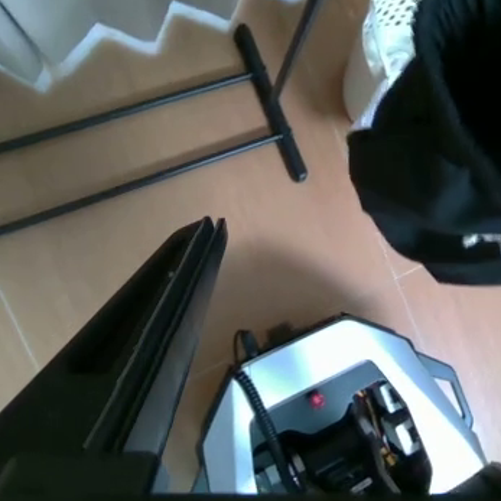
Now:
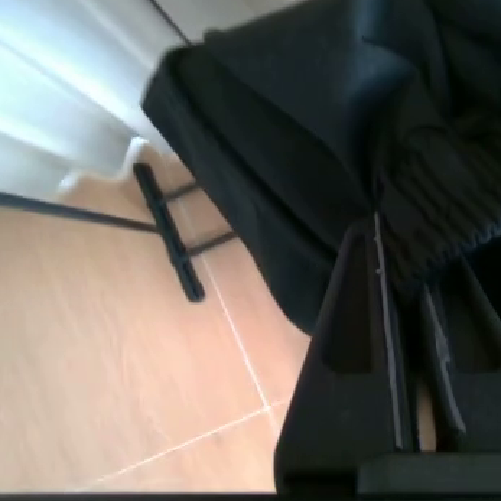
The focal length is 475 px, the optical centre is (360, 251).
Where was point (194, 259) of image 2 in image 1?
out of view
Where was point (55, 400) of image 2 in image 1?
out of view
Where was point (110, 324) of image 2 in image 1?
out of view
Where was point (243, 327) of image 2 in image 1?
[37, 337]
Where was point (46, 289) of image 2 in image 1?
out of view
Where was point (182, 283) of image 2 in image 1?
out of view
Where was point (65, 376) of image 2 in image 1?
out of view
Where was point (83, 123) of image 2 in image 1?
out of view
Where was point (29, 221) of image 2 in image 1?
out of view
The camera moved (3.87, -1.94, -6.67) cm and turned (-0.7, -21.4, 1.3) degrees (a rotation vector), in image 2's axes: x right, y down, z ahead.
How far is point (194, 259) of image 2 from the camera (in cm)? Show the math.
Same point in image 1: out of view, so can't triangulate
Estimated depth ≈ 127.5 cm
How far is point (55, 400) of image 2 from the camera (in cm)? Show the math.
Same point in image 1: out of view, so can't triangulate
Estimated depth ≈ 126.0 cm
